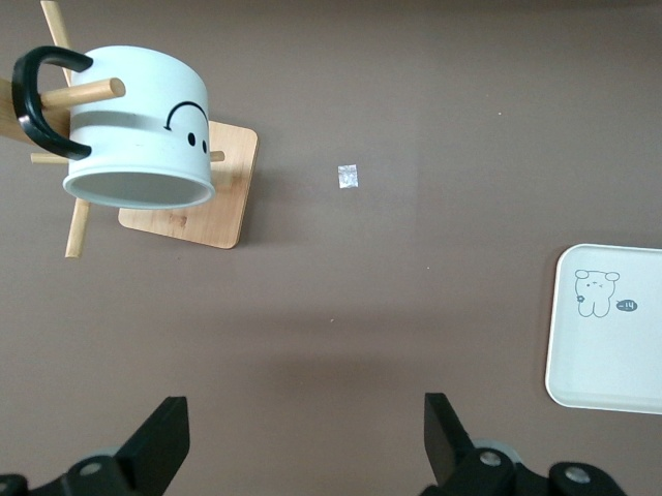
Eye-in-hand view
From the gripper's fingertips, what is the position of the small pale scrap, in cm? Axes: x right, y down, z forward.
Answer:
[2.9, -16.3, 36.7]
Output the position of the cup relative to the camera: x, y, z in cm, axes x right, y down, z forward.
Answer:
[-12.0, -6.4, 24.1]
